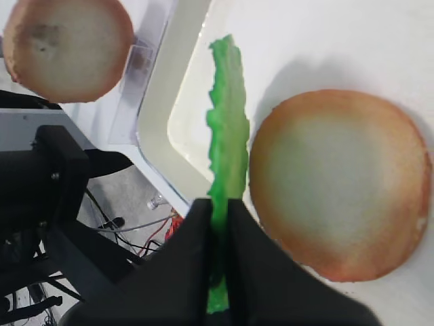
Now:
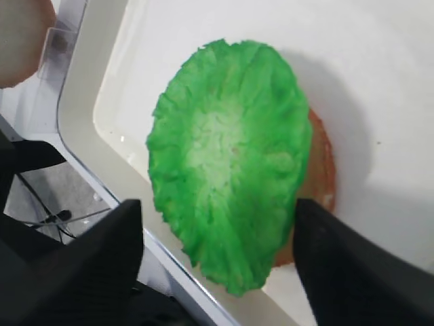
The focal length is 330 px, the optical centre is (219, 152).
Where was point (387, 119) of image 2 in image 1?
out of view
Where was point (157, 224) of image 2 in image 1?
hidden
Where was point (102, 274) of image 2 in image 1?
on the gripper
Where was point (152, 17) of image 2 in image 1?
[230, 30]
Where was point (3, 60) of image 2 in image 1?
[87, 76]
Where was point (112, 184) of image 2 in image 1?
[189, 195]
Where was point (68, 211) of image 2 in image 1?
[122, 218]
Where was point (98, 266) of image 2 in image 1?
on the gripper
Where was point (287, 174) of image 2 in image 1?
moved
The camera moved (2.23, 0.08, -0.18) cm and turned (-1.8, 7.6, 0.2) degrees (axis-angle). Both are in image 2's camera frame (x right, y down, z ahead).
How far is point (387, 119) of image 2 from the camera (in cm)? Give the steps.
Same point in image 1: out of view, so can't triangulate
Depth by eye ~ 15.2 cm
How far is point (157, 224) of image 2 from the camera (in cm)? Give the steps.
Same point in image 1: hidden, so can't triangulate
Depth by eye ~ 21.7 cm
